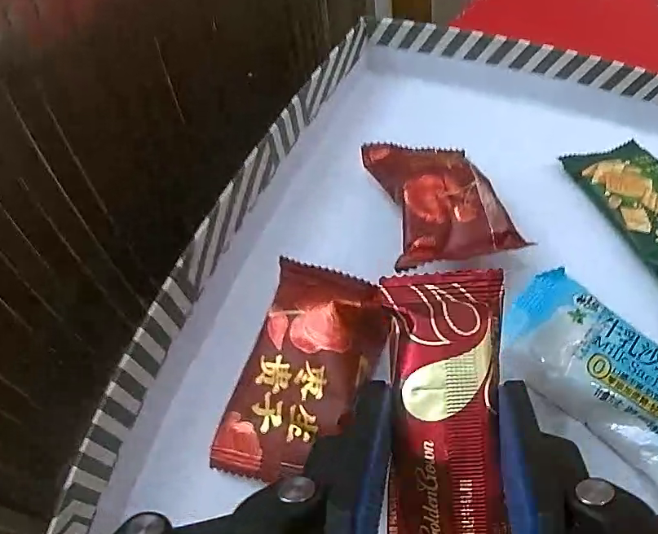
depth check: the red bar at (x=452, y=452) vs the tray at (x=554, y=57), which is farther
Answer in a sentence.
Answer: It would be the tray.
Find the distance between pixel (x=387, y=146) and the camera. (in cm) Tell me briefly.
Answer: 21.1 cm.
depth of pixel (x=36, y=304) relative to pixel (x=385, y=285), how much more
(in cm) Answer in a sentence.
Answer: My estimate is 19.7 cm.
